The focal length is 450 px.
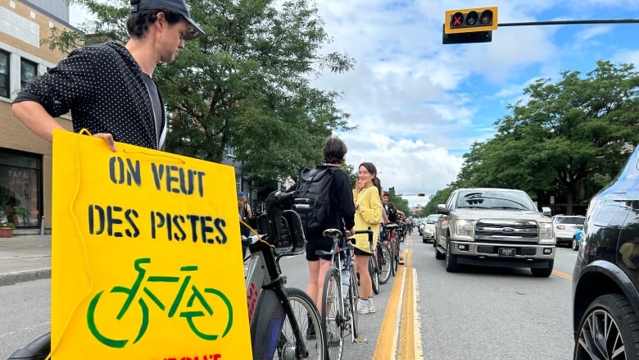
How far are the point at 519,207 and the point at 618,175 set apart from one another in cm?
758

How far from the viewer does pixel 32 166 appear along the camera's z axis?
63.2 ft

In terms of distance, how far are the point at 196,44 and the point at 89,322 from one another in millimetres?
12578

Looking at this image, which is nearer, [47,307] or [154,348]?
[154,348]

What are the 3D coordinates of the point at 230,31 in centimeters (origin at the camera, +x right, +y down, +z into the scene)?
(-286, -476, 1461)

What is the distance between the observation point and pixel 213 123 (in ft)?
46.1

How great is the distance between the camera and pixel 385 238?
29.6 ft

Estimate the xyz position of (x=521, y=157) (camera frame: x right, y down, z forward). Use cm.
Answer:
(1792, -204, 4034)

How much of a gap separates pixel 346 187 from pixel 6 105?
1862 cm

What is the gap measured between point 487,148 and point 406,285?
150ft

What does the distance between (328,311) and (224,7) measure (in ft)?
42.6

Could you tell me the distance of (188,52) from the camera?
1234cm

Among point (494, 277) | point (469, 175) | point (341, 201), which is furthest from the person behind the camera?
point (469, 175)

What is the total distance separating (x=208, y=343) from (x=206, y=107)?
13037 millimetres

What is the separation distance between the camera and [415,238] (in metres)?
33.7

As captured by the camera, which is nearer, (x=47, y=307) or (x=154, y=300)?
(x=154, y=300)

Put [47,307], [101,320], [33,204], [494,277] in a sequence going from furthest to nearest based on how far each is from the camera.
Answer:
[33,204]
[494,277]
[47,307]
[101,320]

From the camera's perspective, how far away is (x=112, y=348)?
1.58 metres

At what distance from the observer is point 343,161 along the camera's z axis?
450 cm

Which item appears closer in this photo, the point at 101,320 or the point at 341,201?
the point at 101,320

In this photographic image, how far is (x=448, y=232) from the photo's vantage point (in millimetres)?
10109

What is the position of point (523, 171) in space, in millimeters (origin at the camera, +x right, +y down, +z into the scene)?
(17897, -717, 39812)

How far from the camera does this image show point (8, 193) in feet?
59.3
